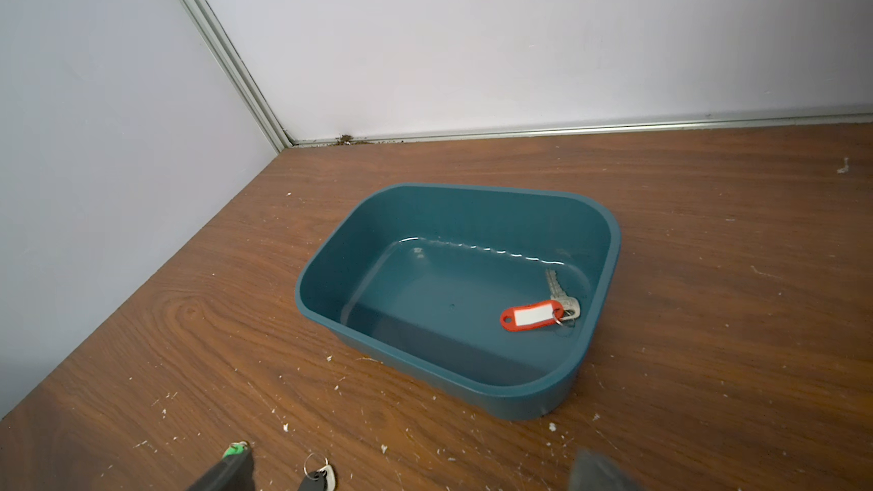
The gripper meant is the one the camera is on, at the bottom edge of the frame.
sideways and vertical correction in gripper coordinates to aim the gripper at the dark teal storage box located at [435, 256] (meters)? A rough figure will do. 0.04 meters to the right and 0.06 meters down.
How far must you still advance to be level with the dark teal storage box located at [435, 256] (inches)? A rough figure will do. 11 inches.
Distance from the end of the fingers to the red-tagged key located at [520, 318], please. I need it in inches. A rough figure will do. 8 inches.
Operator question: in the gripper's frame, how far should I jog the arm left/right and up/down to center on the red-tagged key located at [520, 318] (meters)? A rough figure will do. 0.10 meters to the right and 0.07 meters down.
